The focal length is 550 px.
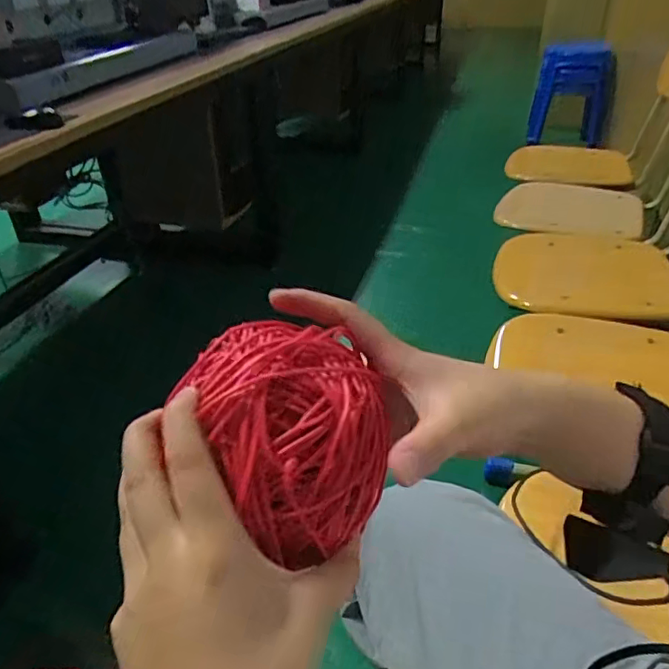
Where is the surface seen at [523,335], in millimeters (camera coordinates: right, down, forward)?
(353, 2, 1038)

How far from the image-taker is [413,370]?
0.971ft

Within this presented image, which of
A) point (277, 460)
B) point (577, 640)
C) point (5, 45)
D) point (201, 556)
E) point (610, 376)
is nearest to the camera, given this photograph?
point (201, 556)

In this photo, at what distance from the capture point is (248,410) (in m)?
0.242

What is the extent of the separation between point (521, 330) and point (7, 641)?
1.060 metres

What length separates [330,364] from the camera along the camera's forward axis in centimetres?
26.8

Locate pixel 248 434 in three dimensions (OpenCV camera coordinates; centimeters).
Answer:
(-3.8, 4.3, 24.0)

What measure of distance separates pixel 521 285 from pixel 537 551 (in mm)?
958

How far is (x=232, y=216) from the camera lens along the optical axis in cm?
217.2

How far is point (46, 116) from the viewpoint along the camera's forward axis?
3.612 feet

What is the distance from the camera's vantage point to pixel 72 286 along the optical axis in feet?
7.145

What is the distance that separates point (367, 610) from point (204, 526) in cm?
47.6

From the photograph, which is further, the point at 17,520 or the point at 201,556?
the point at 17,520

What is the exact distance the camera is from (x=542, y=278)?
139.4 cm

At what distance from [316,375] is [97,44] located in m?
2.010

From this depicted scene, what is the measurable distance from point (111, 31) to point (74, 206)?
739mm

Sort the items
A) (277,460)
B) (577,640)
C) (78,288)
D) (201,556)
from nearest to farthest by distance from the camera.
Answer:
(201,556)
(277,460)
(577,640)
(78,288)

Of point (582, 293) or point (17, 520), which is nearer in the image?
point (17, 520)

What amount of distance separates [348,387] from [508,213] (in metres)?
1.462

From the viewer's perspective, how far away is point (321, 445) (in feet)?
0.821

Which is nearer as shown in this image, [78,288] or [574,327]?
[574,327]

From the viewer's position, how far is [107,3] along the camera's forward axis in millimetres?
1820

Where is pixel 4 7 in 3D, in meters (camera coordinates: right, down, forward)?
(-0.900, -0.890, 1.460)
